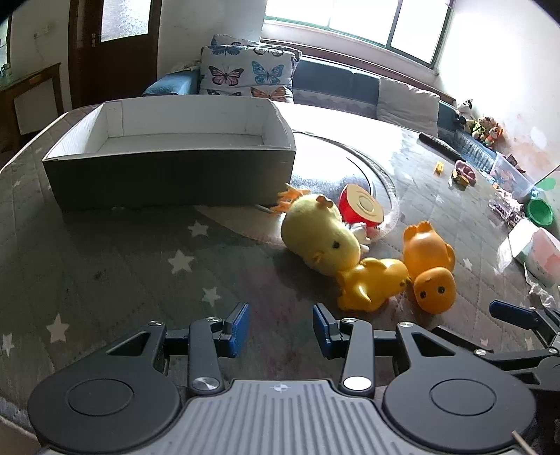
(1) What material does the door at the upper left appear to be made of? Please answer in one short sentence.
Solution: The door appears to be made of wood.
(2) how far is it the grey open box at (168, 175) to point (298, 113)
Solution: 16.7 in
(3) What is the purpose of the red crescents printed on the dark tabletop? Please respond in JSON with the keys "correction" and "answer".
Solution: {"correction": "The shapes on the dark tabletop are pale stars, not red crescents.", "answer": "They appear to be decorative."}
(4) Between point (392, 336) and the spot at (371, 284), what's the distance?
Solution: 4.1 in
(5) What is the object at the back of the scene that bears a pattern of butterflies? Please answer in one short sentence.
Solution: It is a cushion.
